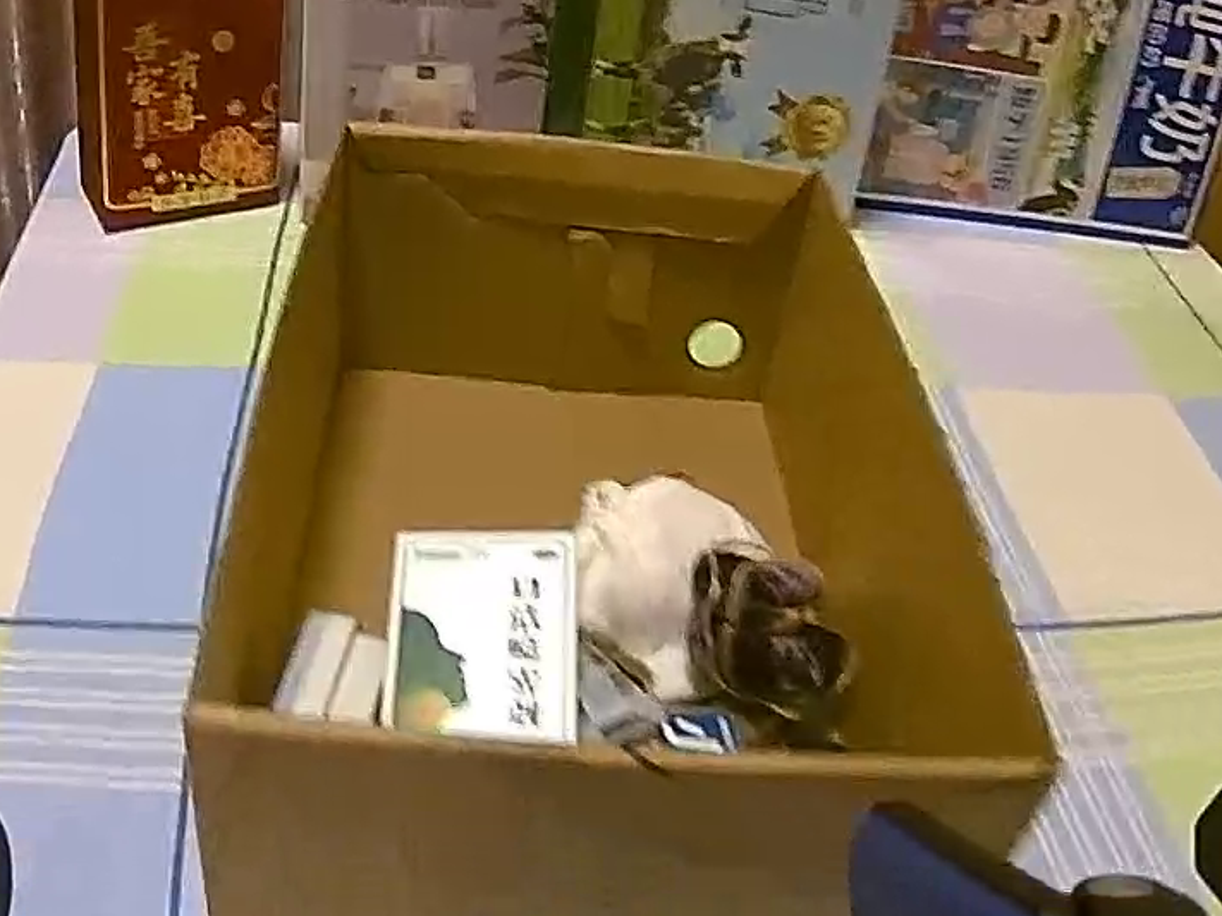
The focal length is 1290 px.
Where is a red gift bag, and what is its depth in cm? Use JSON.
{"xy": [184, 71], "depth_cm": 66.0}
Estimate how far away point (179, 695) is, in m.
0.458
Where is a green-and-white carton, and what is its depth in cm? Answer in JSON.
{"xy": [485, 638], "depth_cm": 37.6}
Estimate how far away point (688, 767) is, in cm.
28.2
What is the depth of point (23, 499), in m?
0.534
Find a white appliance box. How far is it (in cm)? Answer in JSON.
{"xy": [425, 2], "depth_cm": 64.5}
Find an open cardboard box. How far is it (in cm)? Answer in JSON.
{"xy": [605, 906], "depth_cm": 31.9}
